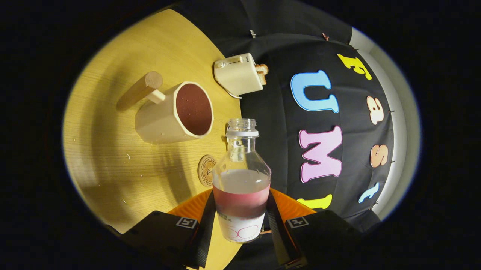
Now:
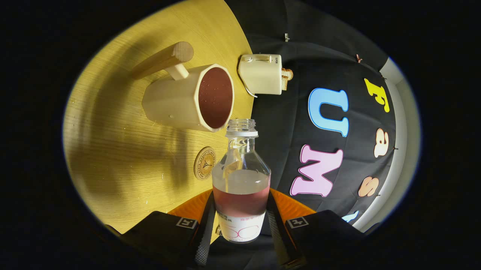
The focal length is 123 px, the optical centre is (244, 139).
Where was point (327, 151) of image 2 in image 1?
[324, 131]
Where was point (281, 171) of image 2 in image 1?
[286, 161]
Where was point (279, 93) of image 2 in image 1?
[261, 88]
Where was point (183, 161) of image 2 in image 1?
[187, 172]
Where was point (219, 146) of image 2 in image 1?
[217, 153]
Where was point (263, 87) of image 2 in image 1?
[244, 87]
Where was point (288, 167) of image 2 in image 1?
[291, 156]
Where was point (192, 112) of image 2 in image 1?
[177, 127]
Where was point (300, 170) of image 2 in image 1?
[304, 156]
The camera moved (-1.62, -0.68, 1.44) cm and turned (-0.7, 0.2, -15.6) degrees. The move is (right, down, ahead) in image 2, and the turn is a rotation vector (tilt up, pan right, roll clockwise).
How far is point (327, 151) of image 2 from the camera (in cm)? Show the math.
In image 1: (324, 131)
Lens distortion: too large to triangulate
Depth ≈ 59.3 cm
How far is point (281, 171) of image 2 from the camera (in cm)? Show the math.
In image 1: (286, 161)
Lens distortion: too large to triangulate
Depth ≈ 65.6 cm
